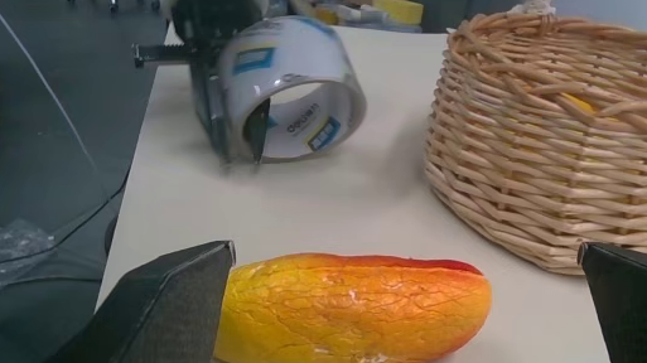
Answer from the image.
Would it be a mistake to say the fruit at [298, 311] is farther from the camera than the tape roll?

Yes.

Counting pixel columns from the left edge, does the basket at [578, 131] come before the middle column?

No.

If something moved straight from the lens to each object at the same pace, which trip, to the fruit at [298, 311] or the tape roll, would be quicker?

The fruit.

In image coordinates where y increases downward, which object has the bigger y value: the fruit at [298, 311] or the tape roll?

The fruit.

